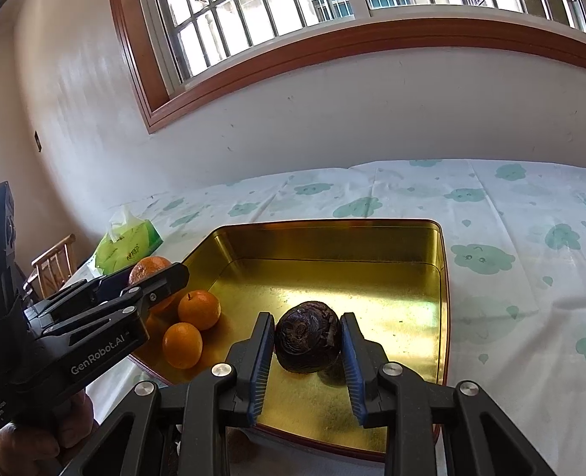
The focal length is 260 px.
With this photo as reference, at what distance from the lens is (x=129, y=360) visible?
0.216m

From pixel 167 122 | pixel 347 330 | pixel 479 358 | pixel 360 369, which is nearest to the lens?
pixel 360 369

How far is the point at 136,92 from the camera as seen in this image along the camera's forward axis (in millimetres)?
700

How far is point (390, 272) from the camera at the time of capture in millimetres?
223

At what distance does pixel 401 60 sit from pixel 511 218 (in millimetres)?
390

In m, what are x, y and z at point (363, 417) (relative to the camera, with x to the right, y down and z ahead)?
(0.020, 0.052, 0.061)

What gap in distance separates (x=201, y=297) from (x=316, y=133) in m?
0.498

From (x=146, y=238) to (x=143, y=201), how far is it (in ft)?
2.641

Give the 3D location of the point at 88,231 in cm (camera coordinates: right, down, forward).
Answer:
(-170.8, -8.3, 168.7)

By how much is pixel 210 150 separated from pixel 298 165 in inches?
11.60

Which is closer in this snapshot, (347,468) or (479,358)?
(347,468)

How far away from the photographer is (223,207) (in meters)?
0.487

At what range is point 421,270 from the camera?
0.213 meters

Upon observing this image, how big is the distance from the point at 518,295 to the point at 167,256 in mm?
460

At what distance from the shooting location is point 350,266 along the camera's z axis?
247 millimetres

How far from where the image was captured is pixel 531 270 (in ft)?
0.533

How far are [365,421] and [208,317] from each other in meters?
0.188

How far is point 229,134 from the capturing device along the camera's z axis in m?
0.690

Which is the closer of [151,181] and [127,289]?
[127,289]

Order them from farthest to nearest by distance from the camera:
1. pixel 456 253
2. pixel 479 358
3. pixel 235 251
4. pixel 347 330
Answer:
pixel 235 251, pixel 456 253, pixel 479 358, pixel 347 330

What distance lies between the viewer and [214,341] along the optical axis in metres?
0.216

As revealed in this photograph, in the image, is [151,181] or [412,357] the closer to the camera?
[412,357]

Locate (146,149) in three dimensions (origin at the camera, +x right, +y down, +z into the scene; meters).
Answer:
(-0.569, -0.350, 0.860)
